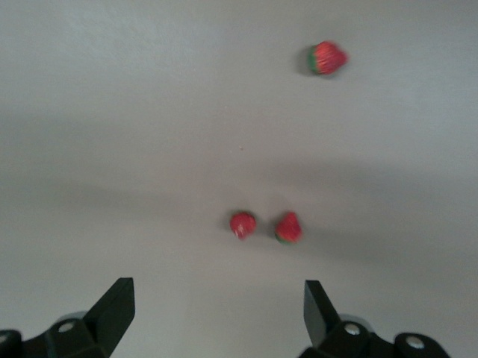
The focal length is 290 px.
I want to know the distance between the gripper fingertips and the strawberry at [327, 57]. Give it in centimeters. Digits only.
24.3

